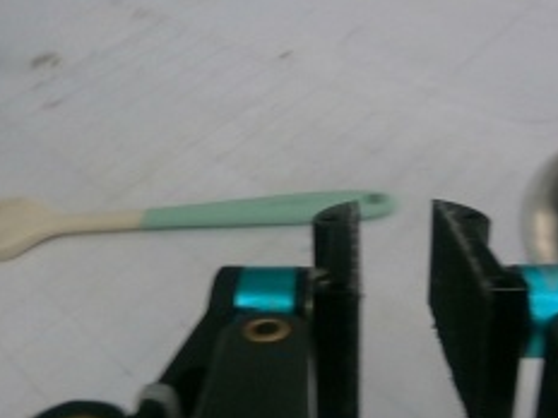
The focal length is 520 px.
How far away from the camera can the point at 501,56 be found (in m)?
0.289

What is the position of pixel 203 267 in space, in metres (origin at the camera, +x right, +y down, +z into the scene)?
(-0.030, 0.024, 0.213)

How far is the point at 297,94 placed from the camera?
0.952 feet

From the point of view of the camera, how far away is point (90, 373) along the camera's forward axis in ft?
0.616

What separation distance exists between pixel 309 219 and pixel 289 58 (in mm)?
135

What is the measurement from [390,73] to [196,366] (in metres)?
0.250

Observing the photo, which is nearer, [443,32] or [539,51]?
[539,51]

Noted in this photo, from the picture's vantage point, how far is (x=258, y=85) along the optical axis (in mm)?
302

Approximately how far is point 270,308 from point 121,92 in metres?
0.263

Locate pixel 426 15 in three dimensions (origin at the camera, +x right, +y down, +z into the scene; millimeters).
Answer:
(96, -125, 333)

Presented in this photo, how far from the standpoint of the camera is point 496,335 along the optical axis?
7.2 cm

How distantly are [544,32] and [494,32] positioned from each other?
30mm

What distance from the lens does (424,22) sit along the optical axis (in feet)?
1.072

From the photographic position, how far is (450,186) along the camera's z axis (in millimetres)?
224

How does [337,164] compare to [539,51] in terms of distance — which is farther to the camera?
[539,51]

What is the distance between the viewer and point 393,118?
0.262 metres

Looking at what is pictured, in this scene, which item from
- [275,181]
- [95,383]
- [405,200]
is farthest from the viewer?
[275,181]
